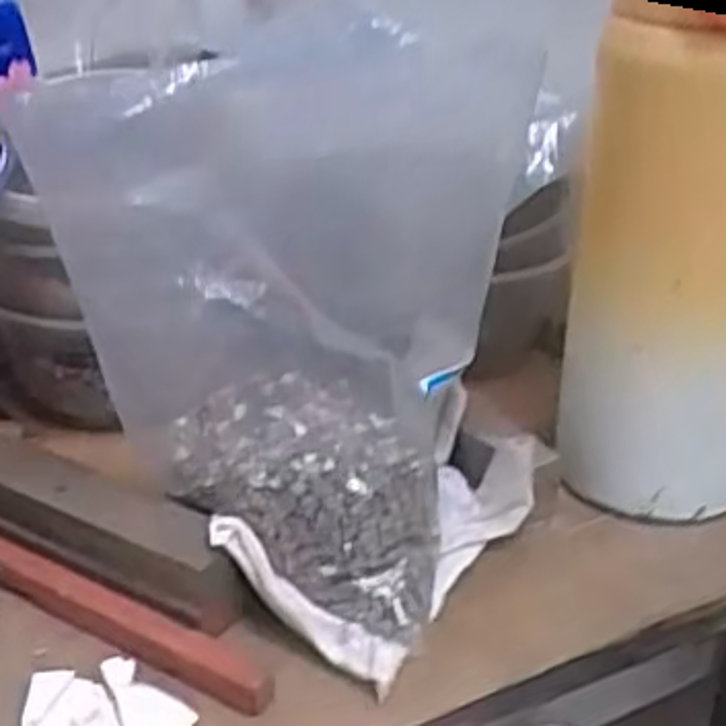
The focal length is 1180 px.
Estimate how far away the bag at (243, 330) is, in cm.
40.9
